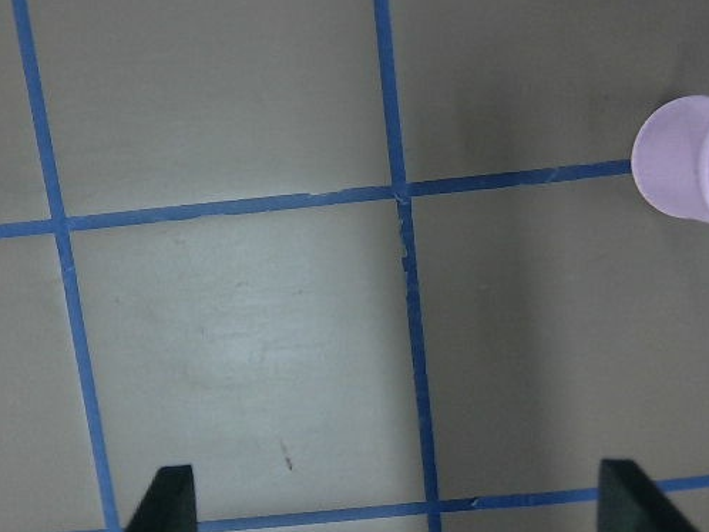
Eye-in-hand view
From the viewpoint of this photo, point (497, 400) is 484 mm away.
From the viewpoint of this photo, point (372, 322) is 472 mm away.
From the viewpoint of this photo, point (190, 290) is 467 mm away.
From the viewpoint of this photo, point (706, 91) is 442 mm away.
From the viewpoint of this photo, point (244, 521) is 502 mm away.
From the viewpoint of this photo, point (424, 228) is 459 mm away.
